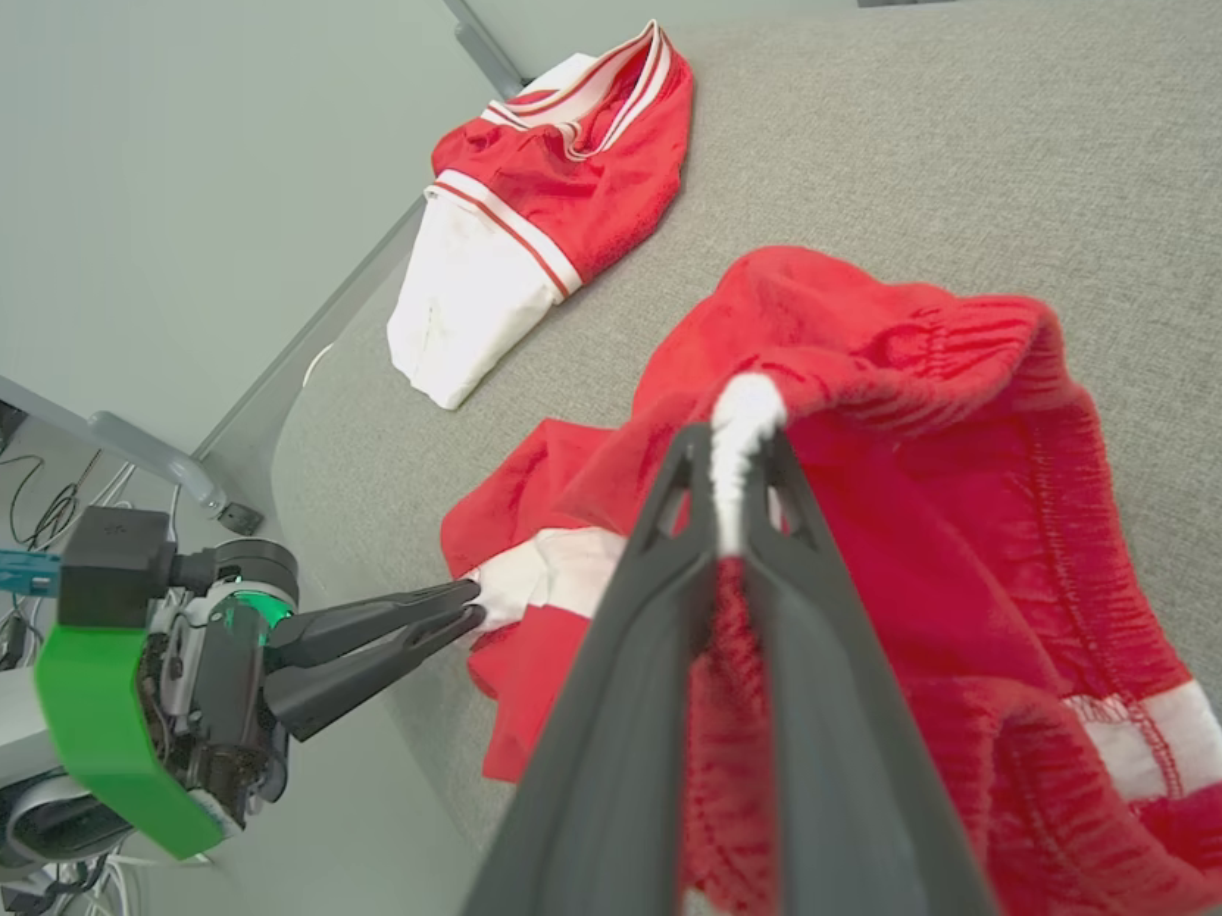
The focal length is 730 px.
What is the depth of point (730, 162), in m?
0.35
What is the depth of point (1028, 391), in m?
0.13
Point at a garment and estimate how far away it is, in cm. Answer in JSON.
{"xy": [550, 190], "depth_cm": 37.5}
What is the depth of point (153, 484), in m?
1.17
